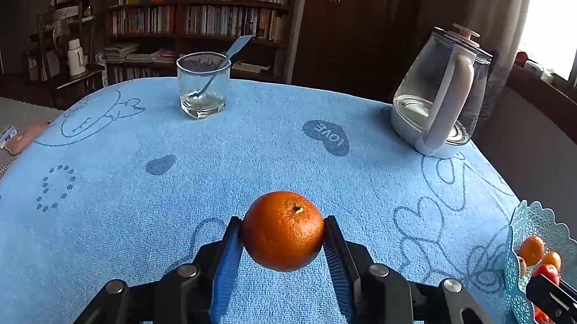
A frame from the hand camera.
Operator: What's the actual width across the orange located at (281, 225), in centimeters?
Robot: 3.7 centimeters
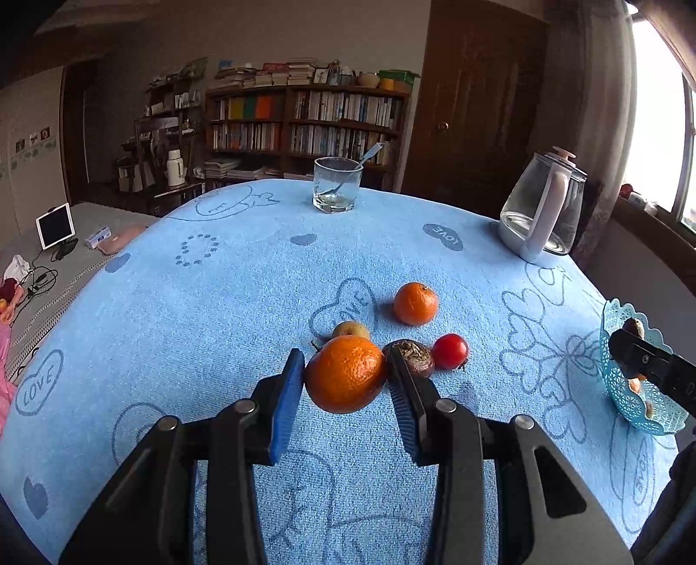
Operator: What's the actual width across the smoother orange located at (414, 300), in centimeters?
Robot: 4.0 centimeters
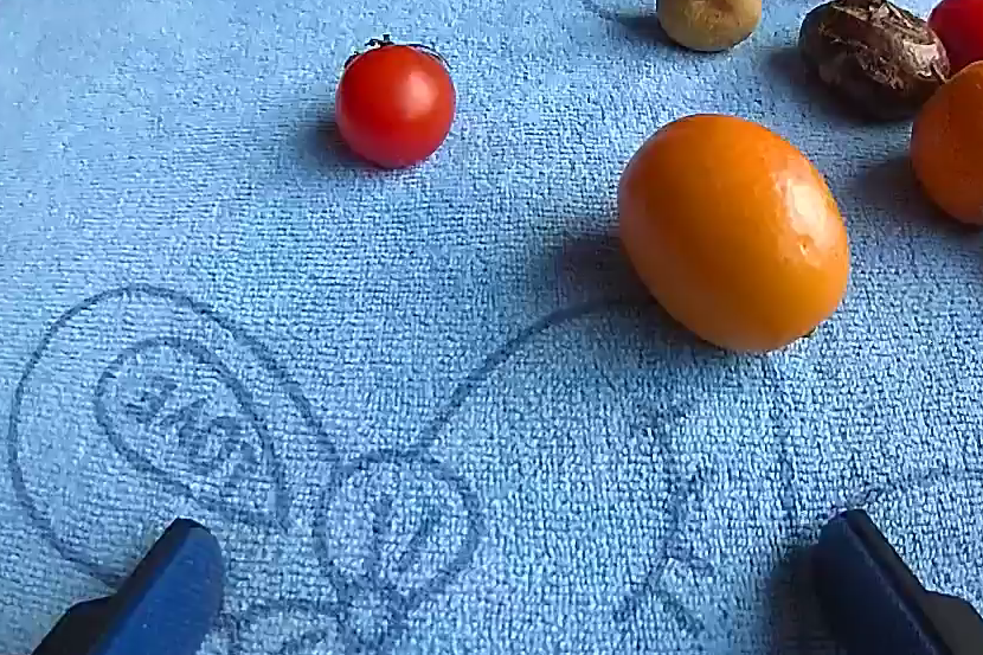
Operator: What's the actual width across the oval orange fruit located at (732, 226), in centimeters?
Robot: 4.2 centimeters
